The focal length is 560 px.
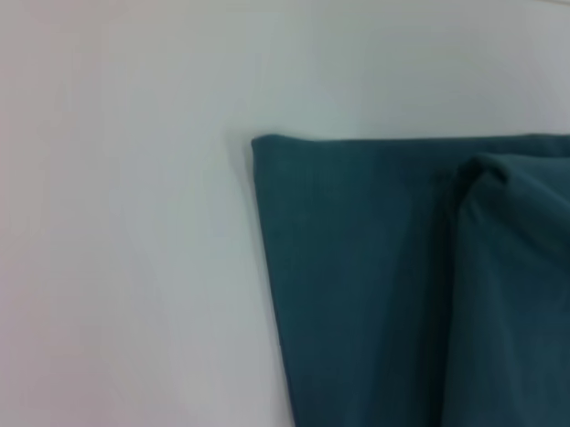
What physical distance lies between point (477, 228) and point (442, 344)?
0.055 m

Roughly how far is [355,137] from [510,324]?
110 mm

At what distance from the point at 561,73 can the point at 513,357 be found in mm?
186

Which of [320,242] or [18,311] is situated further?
[320,242]

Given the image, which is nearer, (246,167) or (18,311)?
(18,311)

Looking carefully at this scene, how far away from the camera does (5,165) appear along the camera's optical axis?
21.6 centimetres

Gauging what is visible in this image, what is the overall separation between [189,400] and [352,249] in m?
0.095

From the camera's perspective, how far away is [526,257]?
10.03 inches

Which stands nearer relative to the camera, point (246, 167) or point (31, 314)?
point (31, 314)

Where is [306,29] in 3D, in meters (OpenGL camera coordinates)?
(0.011, 0.094, -0.287)

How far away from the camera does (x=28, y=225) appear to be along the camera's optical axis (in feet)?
0.691

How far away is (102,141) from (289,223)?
0.282ft

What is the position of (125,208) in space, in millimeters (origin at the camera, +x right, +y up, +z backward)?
(-64, 2, -225)

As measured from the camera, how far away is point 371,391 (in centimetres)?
22.9

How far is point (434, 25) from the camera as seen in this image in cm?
31.6

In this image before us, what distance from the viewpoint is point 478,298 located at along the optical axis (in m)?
0.243

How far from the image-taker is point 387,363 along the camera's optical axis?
23.5cm

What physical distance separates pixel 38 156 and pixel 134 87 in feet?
0.168

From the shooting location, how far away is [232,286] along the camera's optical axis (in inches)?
8.93

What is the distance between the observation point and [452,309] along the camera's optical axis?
25.2 centimetres

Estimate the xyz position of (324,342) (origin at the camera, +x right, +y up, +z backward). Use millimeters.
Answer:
(16, -53, -230)
